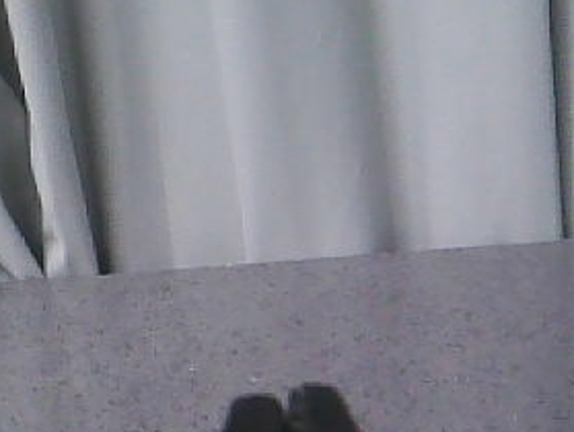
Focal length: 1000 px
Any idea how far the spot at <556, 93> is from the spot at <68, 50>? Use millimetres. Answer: 349 mm.
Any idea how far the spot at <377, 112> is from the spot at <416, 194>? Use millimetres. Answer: 71 mm.
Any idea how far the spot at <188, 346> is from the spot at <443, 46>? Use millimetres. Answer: 269 mm.
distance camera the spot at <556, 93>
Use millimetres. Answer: 709 mm.
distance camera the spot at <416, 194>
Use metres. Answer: 0.749 m.
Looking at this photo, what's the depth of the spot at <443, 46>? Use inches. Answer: 27.4 in.
